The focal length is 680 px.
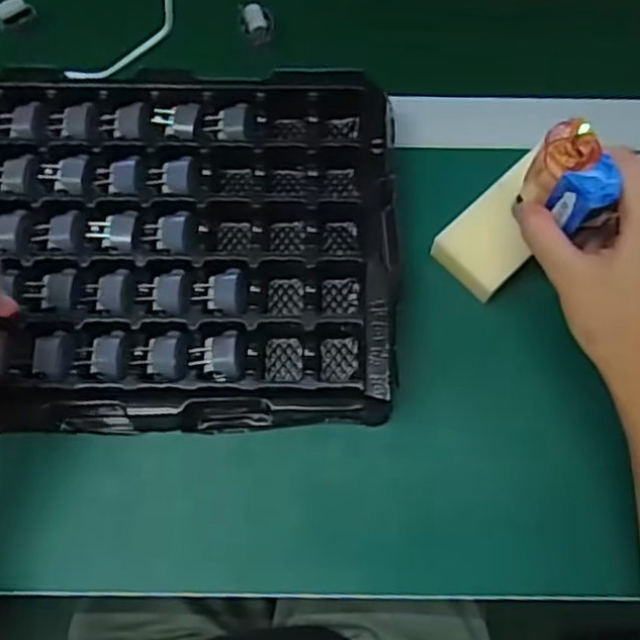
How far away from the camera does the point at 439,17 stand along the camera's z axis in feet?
1.89

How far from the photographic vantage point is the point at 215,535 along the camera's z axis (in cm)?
41.3

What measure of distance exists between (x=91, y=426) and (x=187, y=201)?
0.15m

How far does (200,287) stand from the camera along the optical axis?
0.40 m

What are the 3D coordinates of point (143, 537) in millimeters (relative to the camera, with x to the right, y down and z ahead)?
(-107, 132, 414)

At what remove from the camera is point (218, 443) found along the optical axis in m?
0.42

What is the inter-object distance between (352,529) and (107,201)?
245mm

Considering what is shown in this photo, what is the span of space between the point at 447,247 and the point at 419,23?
0.25m

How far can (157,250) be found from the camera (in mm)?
406

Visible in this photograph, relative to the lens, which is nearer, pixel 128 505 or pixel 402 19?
pixel 128 505

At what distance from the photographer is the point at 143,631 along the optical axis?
1.724ft

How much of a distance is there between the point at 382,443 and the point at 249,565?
0.356 ft

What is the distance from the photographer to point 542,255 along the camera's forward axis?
0.38 meters

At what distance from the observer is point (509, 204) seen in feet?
1.39

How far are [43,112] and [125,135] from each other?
52mm

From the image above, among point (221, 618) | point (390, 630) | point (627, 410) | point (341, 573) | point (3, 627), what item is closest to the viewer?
point (627, 410)

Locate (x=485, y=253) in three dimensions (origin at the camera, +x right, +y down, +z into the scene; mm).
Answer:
(105, -42, 424)

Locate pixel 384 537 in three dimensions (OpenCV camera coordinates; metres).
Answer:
(0.040, 0.133, 0.410)

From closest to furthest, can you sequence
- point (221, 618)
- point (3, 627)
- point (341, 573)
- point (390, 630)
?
1. point (341, 573)
2. point (390, 630)
3. point (221, 618)
4. point (3, 627)

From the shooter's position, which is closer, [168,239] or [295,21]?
[168,239]

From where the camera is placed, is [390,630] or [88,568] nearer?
[88,568]

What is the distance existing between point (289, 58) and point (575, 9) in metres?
0.24

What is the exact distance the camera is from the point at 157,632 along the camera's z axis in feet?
1.71
